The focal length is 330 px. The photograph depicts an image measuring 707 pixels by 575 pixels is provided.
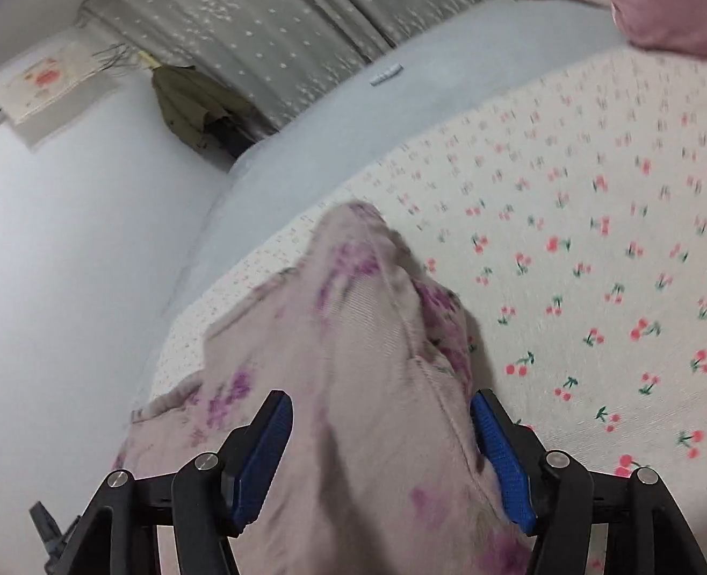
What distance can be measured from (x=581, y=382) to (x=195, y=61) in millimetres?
2692

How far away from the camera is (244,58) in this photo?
1.80 metres

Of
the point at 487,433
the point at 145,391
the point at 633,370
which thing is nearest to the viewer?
the point at 487,433

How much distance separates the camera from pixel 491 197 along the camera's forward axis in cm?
26.3

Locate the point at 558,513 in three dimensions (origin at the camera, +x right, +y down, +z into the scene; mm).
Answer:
(43, 49, 48)

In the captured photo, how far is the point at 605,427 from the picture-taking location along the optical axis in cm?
11.4

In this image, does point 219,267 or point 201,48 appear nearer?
point 219,267

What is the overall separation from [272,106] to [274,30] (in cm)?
58.0

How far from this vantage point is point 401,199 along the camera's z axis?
1.164ft

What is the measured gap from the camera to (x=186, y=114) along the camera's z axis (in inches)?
69.31

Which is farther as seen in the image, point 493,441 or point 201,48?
point 201,48

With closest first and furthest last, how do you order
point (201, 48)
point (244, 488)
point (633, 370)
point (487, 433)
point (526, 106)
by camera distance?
1. point (244, 488)
2. point (487, 433)
3. point (633, 370)
4. point (526, 106)
5. point (201, 48)

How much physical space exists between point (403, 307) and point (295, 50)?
2295 millimetres

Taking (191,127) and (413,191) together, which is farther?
(191,127)

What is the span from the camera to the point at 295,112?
211.7 cm

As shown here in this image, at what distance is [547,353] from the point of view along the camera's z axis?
6.28 inches

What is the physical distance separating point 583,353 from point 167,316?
1009mm

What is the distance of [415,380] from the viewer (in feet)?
0.40

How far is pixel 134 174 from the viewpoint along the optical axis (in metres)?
1.64

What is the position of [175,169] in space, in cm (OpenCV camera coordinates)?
(-120.4, -79.7, 189.9)

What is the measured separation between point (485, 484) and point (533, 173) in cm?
25.7

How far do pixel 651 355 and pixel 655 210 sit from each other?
0.11 metres

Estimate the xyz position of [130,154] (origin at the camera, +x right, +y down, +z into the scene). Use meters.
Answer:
(-1.435, -0.855, 1.631)
